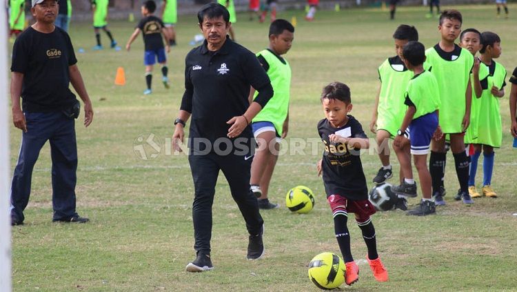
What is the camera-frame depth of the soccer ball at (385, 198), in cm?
1787.5
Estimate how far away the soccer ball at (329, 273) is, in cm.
1234.4
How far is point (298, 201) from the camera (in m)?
17.891
